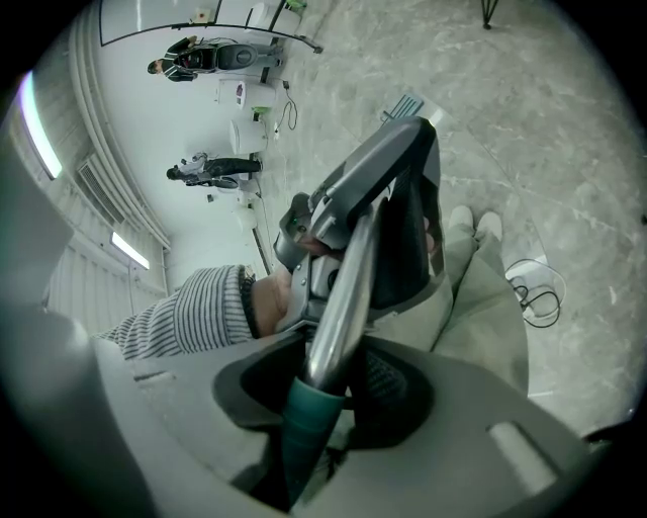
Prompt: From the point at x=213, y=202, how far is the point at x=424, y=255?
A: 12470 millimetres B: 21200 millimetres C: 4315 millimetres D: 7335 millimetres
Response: C: 4315 millimetres

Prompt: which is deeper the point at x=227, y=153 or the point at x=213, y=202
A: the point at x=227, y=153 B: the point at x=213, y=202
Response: B: the point at x=213, y=202

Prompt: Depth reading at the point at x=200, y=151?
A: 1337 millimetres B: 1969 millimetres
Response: B: 1969 millimetres

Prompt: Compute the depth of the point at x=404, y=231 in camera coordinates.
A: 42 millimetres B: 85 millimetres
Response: B: 85 millimetres

